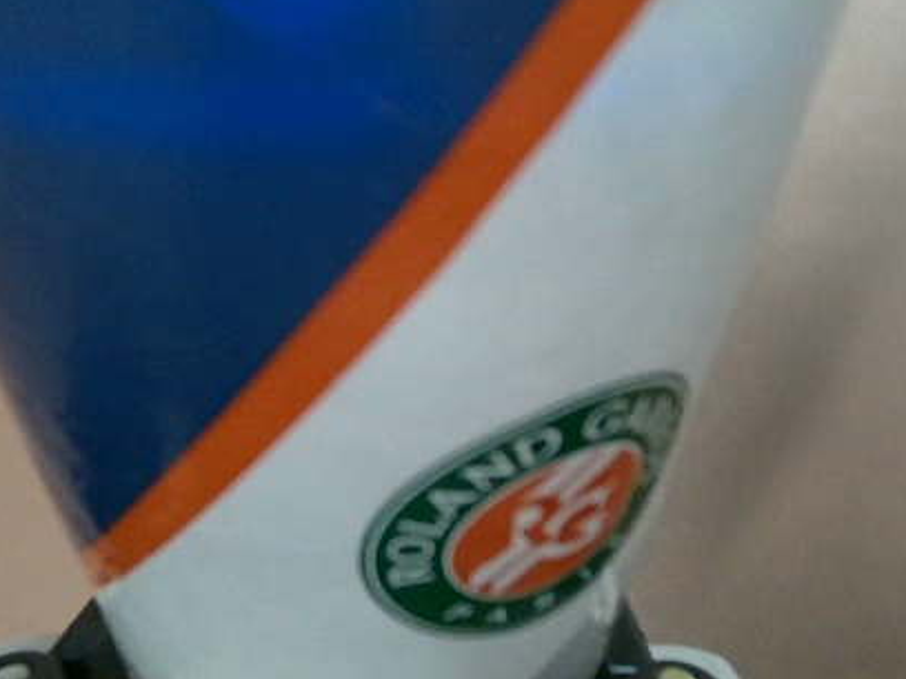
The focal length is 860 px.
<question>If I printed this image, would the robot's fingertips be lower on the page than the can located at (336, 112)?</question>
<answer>yes</answer>
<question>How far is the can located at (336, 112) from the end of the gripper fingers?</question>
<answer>approx. 13.2 cm</answer>
